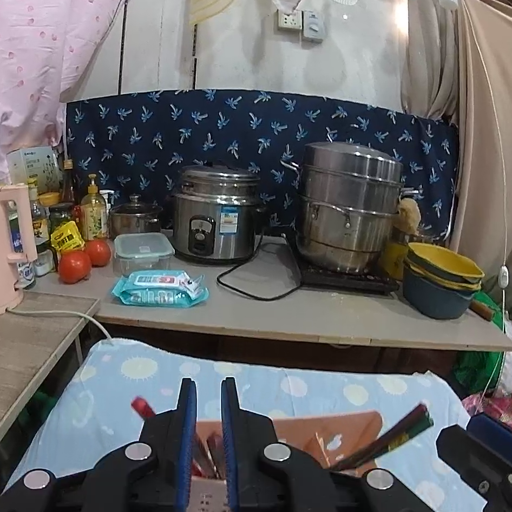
> Swinging the camera right or left: which one points it more at the wipes pack?
Left
> If the image were rotated by two quarter turns, would the wipes pack sit on the right or left?
Right
> If the robot turns its camera a little to the right, does the light blue cloth at pixel <369, 386> move toward the middle of the view?
Yes
